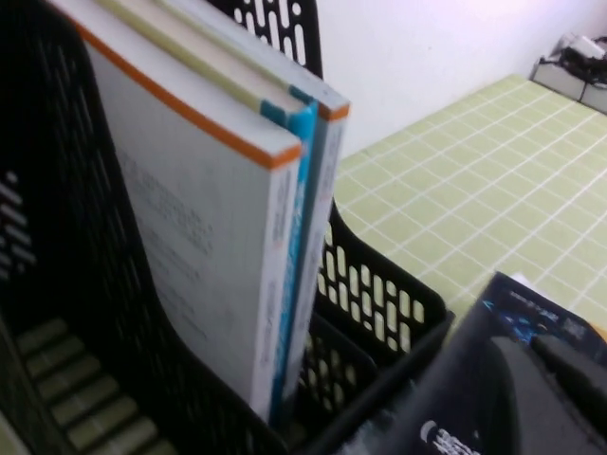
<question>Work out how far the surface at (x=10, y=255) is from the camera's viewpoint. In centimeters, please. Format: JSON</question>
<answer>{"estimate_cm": 44.8}</answer>
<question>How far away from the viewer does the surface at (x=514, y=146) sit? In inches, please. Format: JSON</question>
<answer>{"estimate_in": 33.5}</answer>
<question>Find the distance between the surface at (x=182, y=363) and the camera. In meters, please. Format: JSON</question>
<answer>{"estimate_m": 0.368}</answer>
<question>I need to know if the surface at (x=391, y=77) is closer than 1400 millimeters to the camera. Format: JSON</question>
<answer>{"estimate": true}</answer>
